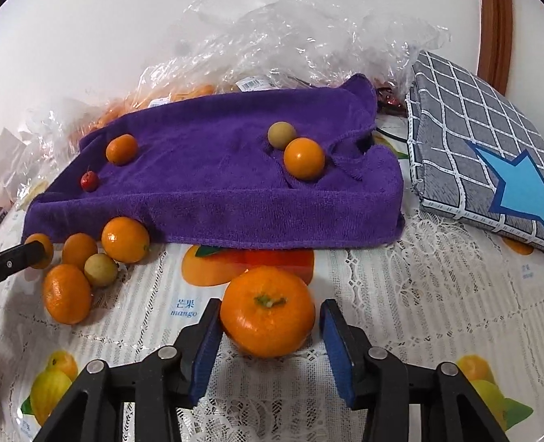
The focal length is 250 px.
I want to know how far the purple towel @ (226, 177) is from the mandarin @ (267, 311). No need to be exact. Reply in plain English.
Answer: The distance from the purple towel @ (226, 177) to the mandarin @ (267, 311) is 0.14 metres.
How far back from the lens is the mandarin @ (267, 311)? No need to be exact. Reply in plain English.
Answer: Along the camera's viewing axis, the mandarin @ (267, 311) is 0.10 metres out.
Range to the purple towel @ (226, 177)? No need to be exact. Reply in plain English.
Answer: The image puts the purple towel @ (226, 177) at a depth of 0.21 metres.
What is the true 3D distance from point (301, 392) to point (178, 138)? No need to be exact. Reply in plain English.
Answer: The distance of point (301, 392) from point (178, 138) is about 0.29 metres.
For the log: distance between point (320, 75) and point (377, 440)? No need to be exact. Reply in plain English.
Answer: Point (320, 75) and point (377, 440) sit about 0.37 metres from each other.
